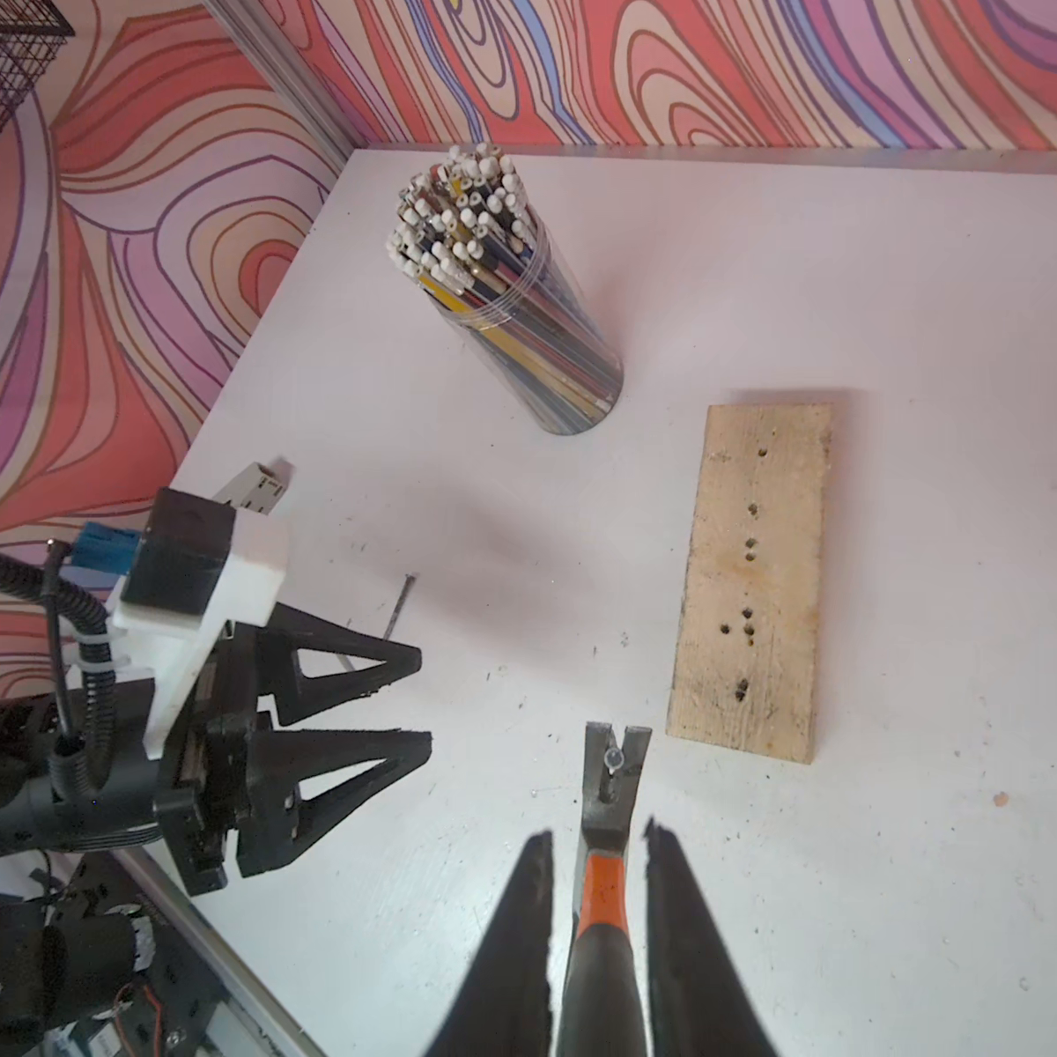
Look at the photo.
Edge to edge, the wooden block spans 7.8cm.
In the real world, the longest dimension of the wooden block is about 20.0cm.
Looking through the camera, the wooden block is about 33.9cm away.
